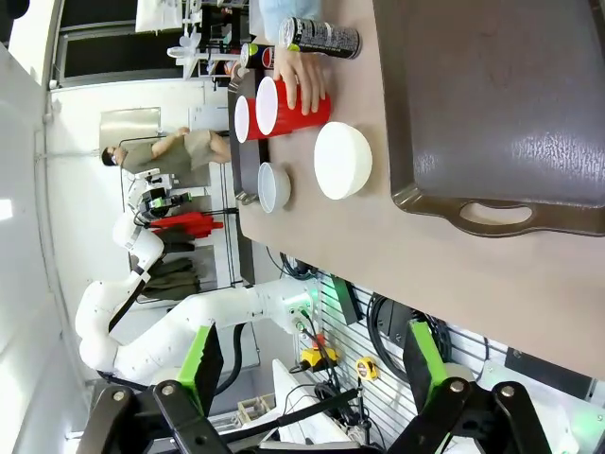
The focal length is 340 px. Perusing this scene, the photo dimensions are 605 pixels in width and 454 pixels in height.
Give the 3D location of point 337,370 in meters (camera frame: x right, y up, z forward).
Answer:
(0.090, -0.406, 0.971)

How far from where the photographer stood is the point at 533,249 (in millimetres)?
273

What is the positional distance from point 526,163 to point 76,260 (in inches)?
177.55

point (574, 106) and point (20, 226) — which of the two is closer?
point (574, 106)

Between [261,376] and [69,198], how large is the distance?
369.2 centimetres

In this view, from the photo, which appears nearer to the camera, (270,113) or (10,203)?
(270,113)

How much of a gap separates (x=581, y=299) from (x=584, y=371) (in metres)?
0.069

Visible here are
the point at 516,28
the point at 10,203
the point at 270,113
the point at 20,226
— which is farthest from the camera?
the point at 20,226

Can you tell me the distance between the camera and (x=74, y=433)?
3.038 meters

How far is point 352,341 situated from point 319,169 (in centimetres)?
53.0

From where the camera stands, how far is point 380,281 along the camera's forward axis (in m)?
0.505

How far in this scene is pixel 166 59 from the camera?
11.708 ft

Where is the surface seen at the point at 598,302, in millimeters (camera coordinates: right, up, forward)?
(247, -57, 211)

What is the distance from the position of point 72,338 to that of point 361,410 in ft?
14.095

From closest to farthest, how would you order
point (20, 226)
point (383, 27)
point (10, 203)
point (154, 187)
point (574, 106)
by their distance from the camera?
1. point (574, 106)
2. point (383, 27)
3. point (154, 187)
4. point (10, 203)
5. point (20, 226)

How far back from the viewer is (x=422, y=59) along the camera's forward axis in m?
0.354

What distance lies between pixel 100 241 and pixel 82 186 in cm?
70.2

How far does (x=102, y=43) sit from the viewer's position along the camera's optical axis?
10.408 ft

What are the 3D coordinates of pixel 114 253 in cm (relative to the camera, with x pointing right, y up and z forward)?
(-235.5, -23.8, 375.5)

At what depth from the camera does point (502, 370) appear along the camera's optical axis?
450 millimetres

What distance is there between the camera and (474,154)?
12.59 inches

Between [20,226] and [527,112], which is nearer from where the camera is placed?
[527,112]

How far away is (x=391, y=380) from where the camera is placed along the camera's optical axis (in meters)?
0.739
